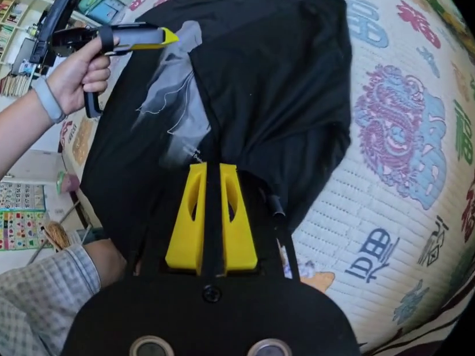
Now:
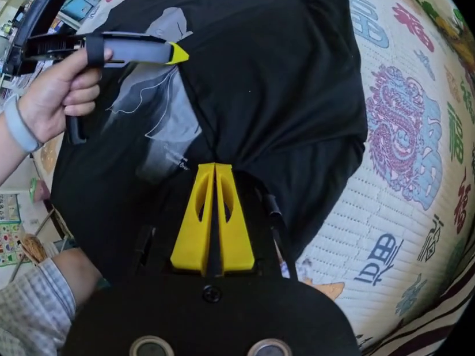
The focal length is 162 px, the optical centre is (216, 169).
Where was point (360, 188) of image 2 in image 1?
[349, 180]
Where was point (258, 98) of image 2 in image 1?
[257, 100]
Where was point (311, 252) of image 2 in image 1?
[299, 236]
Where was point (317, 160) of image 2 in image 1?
[307, 152]
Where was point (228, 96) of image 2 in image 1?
[233, 99]
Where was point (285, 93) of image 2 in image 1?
[280, 95]
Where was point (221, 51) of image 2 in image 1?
[229, 60]
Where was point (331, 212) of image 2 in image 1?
[318, 199]
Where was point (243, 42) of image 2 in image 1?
[247, 51]
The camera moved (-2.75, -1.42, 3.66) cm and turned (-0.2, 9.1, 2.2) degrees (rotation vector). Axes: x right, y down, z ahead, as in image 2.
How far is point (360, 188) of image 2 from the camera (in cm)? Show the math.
Same point in image 1: (349, 180)
Lens distortion: too large to triangulate
Depth by eye ≈ 13.1 cm
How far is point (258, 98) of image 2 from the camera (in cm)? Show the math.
Same point in image 1: (257, 100)
Lens distortion: too large to triangulate
Depth by eye ≈ 16.3 cm
